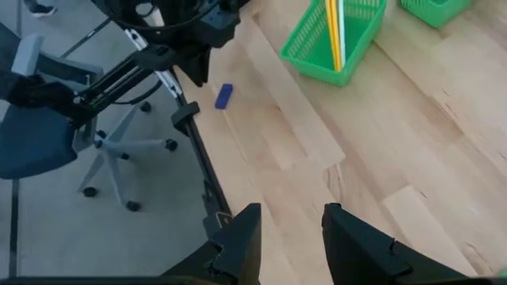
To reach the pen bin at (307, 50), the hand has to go right.
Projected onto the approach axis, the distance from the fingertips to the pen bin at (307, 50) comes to 43.8 cm.
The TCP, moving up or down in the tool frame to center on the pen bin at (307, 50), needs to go 6.4 cm up.
